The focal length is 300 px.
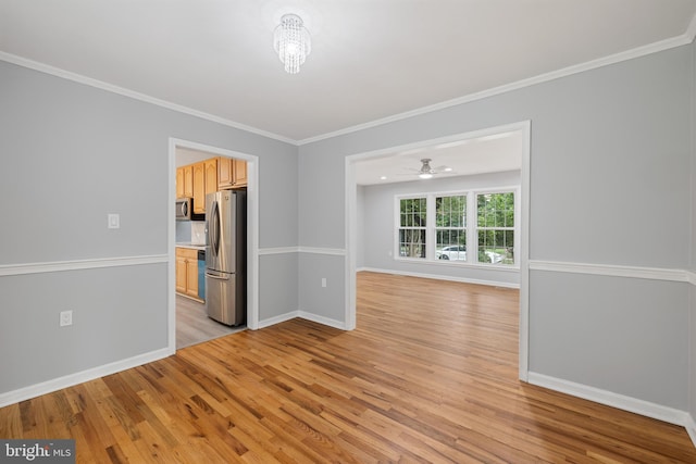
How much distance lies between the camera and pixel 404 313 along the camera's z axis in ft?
14.9

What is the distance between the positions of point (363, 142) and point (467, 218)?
4464 millimetres

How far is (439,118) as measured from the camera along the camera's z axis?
3057 mm

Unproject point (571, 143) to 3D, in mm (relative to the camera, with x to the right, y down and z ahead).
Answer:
(1773, -699, 2373)

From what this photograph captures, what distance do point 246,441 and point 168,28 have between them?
261 centimetres

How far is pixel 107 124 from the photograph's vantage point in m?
2.64

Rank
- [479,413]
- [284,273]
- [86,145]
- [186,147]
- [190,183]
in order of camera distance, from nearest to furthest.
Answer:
[479,413], [86,145], [186,147], [284,273], [190,183]

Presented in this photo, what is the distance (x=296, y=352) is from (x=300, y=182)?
234 centimetres

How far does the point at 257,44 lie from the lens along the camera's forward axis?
2.02m

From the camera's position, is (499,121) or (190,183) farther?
(190,183)

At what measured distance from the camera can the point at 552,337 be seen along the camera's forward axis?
2463 millimetres

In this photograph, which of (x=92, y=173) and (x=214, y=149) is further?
(x=214, y=149)

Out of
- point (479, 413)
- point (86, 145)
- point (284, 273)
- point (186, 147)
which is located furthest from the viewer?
point (284, 273)

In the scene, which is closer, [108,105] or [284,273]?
[108,105]

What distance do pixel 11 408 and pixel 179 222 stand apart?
493 cm

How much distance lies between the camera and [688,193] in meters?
1.97

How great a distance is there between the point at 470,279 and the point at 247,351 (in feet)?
17.9

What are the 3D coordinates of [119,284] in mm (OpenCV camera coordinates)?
(-2073, 473, 2709)

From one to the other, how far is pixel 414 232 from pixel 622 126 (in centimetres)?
600

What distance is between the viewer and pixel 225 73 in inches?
95.5

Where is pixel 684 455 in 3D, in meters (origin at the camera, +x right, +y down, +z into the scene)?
(1.94, 1.29, 1.73)

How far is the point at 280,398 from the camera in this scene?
2.29 meters

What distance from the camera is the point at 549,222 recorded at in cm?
248
